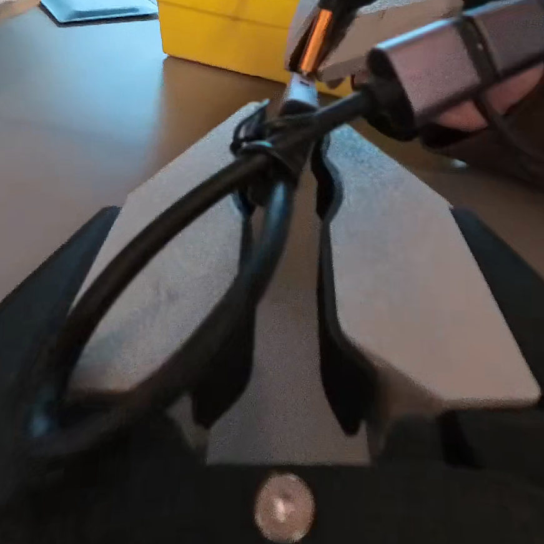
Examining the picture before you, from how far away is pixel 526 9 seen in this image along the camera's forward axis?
0.095 metres

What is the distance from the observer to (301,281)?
0.842 feet

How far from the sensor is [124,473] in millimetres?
60

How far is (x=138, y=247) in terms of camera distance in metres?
0.085

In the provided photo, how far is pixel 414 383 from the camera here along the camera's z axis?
69 mm

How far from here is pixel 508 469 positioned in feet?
0.204

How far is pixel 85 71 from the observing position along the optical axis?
15.73 inches

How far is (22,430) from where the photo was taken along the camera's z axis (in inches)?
2.65

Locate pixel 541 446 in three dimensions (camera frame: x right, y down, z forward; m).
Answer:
(0.032, 0.019, 0.064)

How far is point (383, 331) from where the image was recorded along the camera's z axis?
7.5 centimetres
